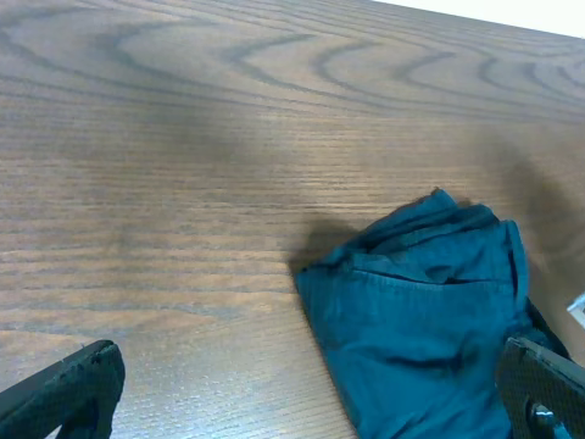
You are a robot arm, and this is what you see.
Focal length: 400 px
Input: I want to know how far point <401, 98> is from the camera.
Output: 454 mm
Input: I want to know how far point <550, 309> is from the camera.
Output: 439 mm
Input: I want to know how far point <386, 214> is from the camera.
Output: 402 mm
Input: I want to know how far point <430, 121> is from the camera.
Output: 460 mm
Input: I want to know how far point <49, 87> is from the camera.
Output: 329 mm
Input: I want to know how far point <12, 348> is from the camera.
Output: 273 mm
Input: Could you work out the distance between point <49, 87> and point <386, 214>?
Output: 320 mm
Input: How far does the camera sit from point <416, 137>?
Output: 445 mm
